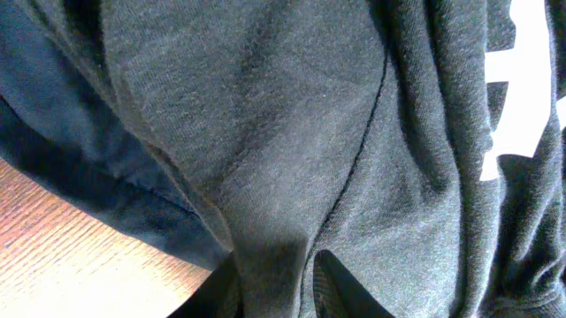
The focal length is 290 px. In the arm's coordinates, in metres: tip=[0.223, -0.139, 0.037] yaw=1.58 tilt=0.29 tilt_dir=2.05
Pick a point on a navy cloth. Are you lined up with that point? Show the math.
Navy cloth: at (53, 115)
Going straight down, the gripper lands at: (255, 202)
Error right in the image ≈ -0.078 m
Error up in the image ≈ 0.044 m
Image right, in the arm's axes = (cos(yaw), sin(yaw)) = (cos(1.58), sin(1.58)) = (-0.009, 1.000)
Image up, in the arm's axes = (-sin(yaw), cos(yaw)) = (-1.000, -0.009)
Move = error right × image right + error up × image up = -0.078 × (-0.009, 1.000) + 0.044 × (-1.000, -0.009) = (-0.043, -0.078) m
Goal = tip + move = (0.223, -0.139) + (-0.043, -0.078) = (0.180, -0.217) m
Length of the move = √((-0.043)² + (-0.078)²) = 0.089 m
Lined up (within 0.02 m)? 0.089 ≥ 0.02, so no
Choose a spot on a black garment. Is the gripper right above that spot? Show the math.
Black garment: at (292, 115)
Going straight down, the gripper lands at: (255, 202)
Error right in the image ≈ 0.013 m
Error up in the image ≈ 0.043 m
Image right, in the arm's axes = (cos(yaw), sin(yaw)) = (cos(1.58), sin(1.58)) = (-0.009, 1.000)
Image up, in the arm's axes = (-sin(yaw), cos(yaw)) = (-1.000, -0.009)
Move = error right × image right + error up × image up = 0.013 × (-0.009, 1.000) + 0.043 × (-1.000, -0.009) = (-0.043, 0.013) m
Goal = tip + move = (0.223, -0.139) + (-0.043, 0.013) = (0.180, -0.126) m
Length of the move = √((-0.043)² + 0.013²) = 0.045 m
Lined up (within 0.02 m)? 0.045 ≥ 0.02, so no
